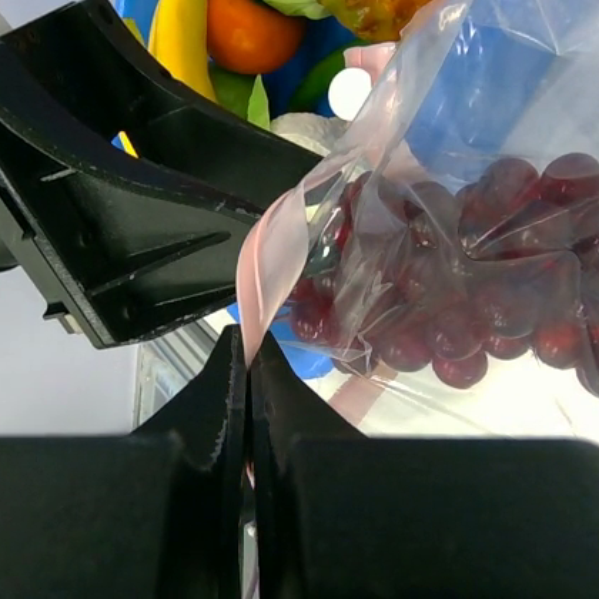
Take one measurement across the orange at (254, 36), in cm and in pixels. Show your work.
True size ≈ 6.9 cm
Edges: (208, 9), (289, 58)
Size in pixels = √((289 - 208)² + (58 - 9)²) = 95 px
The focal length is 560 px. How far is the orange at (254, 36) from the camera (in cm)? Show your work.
Depth = focal length · true size / size in pixels = 560 · 6.9 / 95 = 40.7 cm
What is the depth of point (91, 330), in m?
0.188
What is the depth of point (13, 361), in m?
0.702
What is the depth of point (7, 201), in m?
0.172
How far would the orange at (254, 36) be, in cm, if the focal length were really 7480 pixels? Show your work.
Depth = focal length · true size / size in pixels = 7480 · 6.9 / 95 = 543.3 cm
